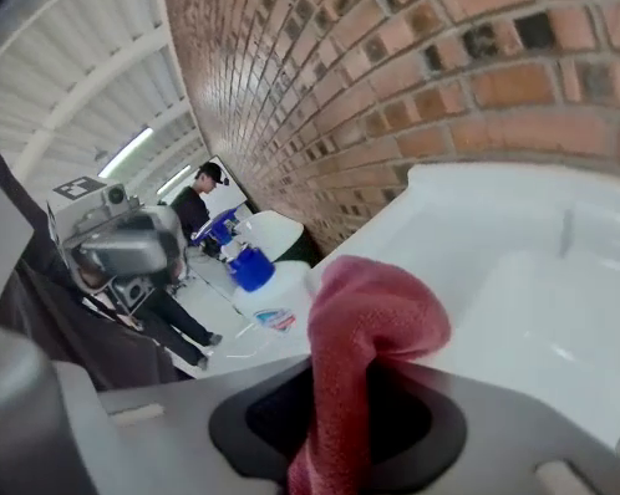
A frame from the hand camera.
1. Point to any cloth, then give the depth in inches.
[367, 312], 3in
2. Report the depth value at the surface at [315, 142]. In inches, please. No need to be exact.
23in
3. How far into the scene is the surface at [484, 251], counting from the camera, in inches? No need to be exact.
6in
